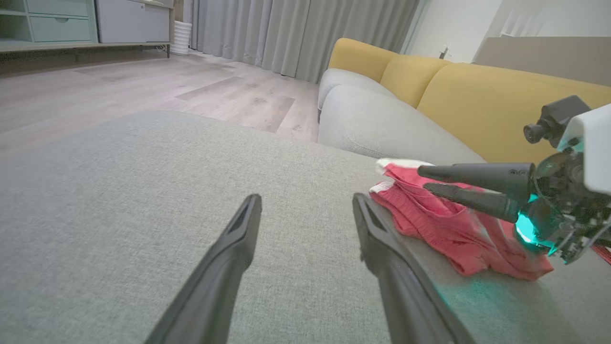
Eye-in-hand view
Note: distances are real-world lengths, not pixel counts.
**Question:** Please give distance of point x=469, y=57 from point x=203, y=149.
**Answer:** about 81.7 inches

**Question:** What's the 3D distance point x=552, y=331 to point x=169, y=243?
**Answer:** about 13.9 inches

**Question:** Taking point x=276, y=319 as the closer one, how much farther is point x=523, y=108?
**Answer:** about 24.2 inches

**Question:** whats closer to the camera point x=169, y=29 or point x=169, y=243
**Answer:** point x=169, y=243

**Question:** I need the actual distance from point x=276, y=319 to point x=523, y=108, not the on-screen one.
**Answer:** about 41.3 inches

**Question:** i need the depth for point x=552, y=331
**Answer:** about 8.0 inches

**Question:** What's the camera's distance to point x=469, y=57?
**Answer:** about 65.0 inches

